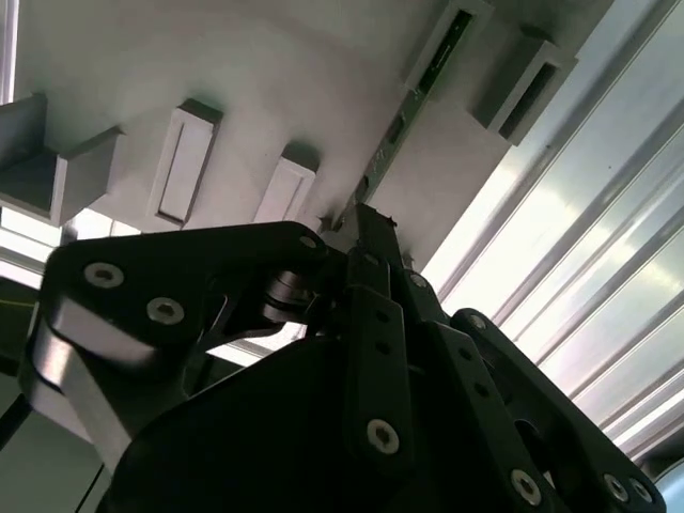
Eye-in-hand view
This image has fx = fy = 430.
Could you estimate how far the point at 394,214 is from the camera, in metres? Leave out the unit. 0.207
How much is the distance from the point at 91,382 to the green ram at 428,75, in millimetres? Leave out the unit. 143
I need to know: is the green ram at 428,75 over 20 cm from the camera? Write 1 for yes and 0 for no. 0
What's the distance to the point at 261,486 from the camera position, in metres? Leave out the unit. 0.058
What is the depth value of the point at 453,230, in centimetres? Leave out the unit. 21.7
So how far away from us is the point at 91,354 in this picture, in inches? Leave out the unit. 2.8
